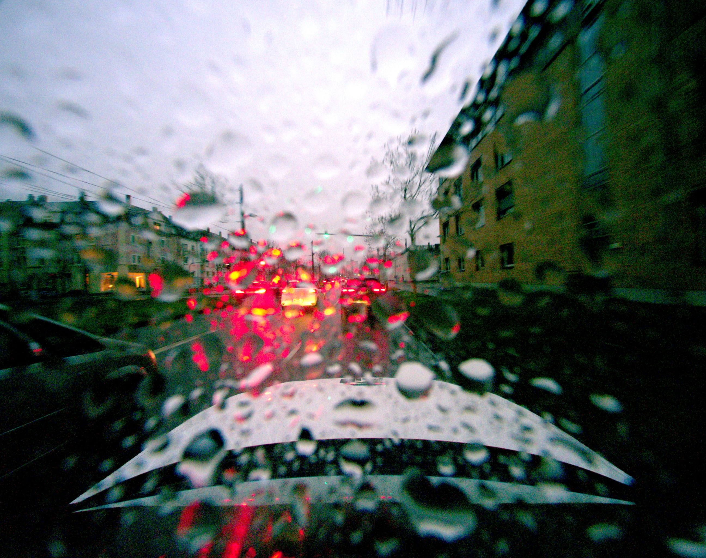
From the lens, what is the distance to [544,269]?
13.6m

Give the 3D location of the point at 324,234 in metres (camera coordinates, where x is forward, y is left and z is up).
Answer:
(24.97, 3.15, 3.99)

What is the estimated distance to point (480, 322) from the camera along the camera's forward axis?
22.8 ft

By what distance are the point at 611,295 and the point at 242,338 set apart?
42.8ft

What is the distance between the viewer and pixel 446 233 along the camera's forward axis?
29059mm

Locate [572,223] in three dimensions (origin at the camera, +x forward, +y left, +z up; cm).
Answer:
(1166, -947, 236)

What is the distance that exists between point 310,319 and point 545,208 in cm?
1277

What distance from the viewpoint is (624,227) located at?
942cm

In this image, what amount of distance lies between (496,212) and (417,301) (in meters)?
9.72

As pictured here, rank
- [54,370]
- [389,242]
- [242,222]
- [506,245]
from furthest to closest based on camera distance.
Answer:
[389,242], [242,222], [506,245], [54,370]

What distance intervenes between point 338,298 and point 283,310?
3.52 metres

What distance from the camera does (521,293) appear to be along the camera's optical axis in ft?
48.9

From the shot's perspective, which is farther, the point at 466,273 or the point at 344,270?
the point at 466,273

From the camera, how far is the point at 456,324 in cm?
726

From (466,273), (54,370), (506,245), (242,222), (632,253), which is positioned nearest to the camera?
(54,370)

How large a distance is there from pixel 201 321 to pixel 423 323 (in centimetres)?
818

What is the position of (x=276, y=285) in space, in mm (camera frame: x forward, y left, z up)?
(11797, 3630, -335)

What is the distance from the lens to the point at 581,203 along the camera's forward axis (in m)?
11.2

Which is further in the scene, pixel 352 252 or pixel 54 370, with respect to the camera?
pixel 352 252

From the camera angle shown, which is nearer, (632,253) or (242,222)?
(632,253)

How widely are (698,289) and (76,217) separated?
70967 mm

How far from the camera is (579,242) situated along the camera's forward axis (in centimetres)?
1134

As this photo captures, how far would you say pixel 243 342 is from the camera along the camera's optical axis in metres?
6.75
